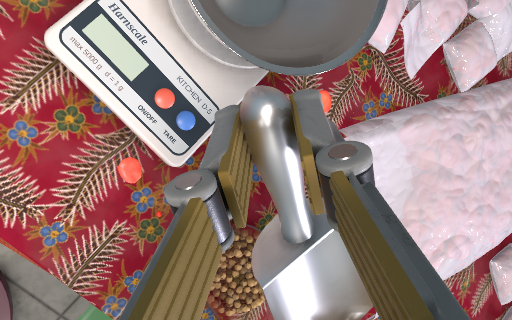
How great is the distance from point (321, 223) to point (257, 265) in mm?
40

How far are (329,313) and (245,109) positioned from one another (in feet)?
0.62

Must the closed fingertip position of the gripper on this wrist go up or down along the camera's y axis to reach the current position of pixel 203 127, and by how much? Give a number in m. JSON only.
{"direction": "up", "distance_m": 0.024}

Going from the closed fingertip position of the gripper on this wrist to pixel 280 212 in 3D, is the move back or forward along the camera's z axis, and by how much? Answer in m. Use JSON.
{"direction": "forward", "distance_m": 0.028}

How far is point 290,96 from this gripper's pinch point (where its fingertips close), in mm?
21

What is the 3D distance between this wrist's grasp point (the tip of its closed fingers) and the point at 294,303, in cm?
13.3

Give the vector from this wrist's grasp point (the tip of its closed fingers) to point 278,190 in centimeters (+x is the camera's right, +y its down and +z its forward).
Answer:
(0.3, 2.2, 1.3)

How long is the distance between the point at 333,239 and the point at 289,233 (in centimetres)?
5.4

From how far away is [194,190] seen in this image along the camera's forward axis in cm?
12.6

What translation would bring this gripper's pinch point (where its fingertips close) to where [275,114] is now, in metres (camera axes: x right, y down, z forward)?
(0.001, -0.009, -0.013)

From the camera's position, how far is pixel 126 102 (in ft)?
1.23

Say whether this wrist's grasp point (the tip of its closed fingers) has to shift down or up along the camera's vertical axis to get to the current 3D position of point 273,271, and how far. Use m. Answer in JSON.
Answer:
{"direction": "down", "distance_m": 0.063}

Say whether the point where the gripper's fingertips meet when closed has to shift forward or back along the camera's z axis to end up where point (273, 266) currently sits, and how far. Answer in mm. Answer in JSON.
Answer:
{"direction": "forward", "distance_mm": 32}

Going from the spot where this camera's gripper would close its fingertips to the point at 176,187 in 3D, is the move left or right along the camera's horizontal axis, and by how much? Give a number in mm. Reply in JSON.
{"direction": "left", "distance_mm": 32}

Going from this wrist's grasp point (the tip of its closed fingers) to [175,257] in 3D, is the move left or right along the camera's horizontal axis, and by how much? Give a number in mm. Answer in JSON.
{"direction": "left", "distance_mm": 27}

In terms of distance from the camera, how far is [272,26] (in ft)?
1.35

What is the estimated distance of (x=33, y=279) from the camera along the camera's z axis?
1086mm

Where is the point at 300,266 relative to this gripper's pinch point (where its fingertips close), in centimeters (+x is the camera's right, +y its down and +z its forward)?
(2.1, 7.5, 8.5)

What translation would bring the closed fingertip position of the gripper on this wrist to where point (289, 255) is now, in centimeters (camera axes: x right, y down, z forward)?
(1.0, 5.6, 3.4)

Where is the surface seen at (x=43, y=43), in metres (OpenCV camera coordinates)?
(-0.188, -0.103, 0.364)
